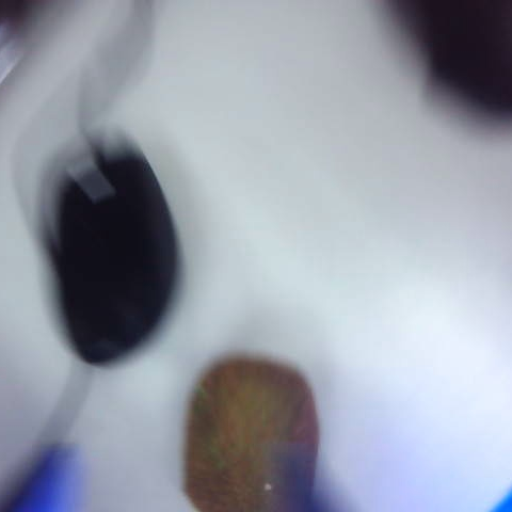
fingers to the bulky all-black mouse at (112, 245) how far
Right now, the bulky all-black mouse at (112, 245) is 136 millimeters from the gripper tips.

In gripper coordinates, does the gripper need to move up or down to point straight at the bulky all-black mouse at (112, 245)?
In the end effector's frame, the vertical direction toward the bulky all-black mouse at (112, 245) is down.

